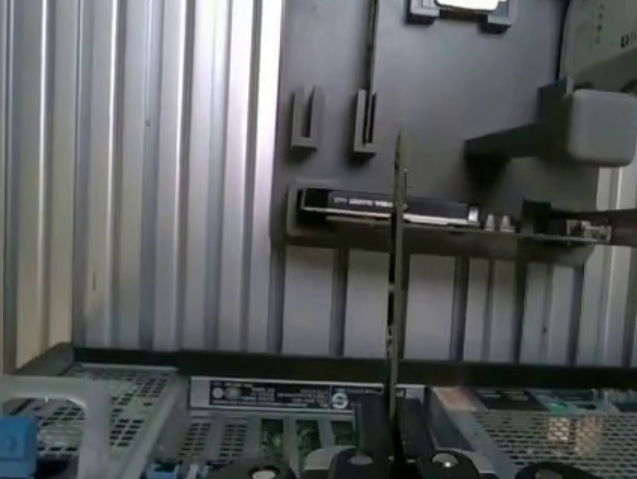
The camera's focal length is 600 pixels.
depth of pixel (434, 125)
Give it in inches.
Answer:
14.4 in
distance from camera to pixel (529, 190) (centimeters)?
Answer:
37.3 cm
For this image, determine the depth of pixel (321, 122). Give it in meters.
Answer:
0.356 m
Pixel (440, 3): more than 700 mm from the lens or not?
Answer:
No
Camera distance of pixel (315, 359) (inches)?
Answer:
14.4 in
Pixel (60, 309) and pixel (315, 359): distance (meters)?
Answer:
0.158 m
